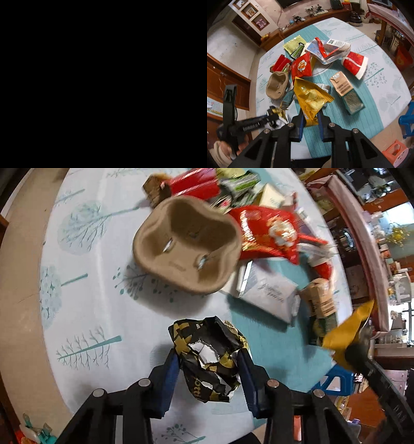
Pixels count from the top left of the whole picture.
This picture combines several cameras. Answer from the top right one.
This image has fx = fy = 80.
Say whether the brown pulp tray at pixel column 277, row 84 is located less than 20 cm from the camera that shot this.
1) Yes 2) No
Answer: 2) No
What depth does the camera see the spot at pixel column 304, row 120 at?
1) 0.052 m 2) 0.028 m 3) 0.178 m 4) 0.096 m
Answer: 4) 0.096 m
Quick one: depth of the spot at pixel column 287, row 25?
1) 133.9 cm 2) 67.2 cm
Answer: 1) 133.9 cm
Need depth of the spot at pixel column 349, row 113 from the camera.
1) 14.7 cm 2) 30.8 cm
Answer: 1) 14.7 cm
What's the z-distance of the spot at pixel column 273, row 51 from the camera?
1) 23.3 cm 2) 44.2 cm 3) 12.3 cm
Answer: 2) 44.2 cm
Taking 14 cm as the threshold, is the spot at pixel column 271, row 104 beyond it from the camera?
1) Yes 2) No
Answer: 1) Yes
